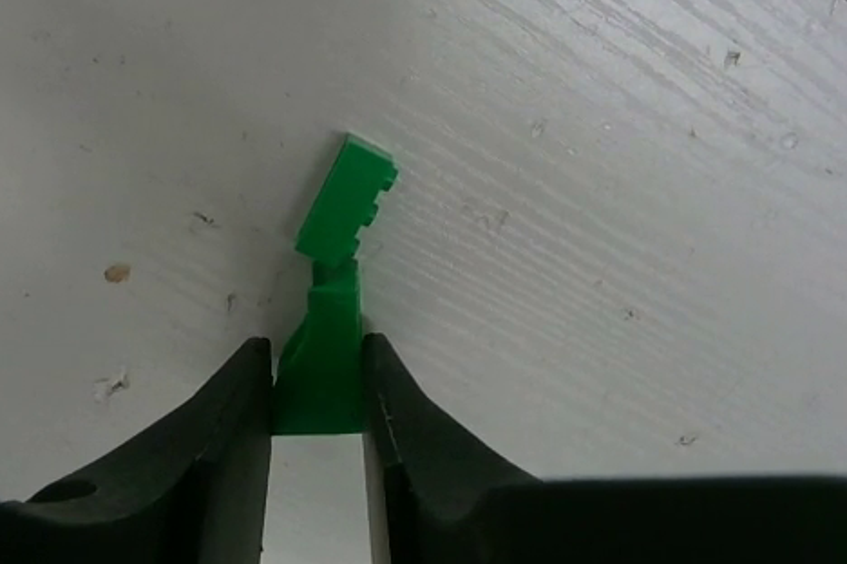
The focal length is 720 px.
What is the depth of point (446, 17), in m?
0.128
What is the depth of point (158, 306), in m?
0.150
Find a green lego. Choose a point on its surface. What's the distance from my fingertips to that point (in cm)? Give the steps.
Where the fingertips would meet: pixel (318, 350), depth ≈ 14.9 cm
Green lego: pixel (317, 371), depth ≈ 14.1 cm
Ahead = object depth − fingertip depth = 14.1 − 14.9 = -0.8 cm
Right of the fingertips ≈ 0.0 cm
Down from the fingertips ≈ 0.3 cm
Distance = √(ahead² + right² + down²) = √((-0.8)² + 0.0² + 0.3²) = 0.9 cm
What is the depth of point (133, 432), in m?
0.161
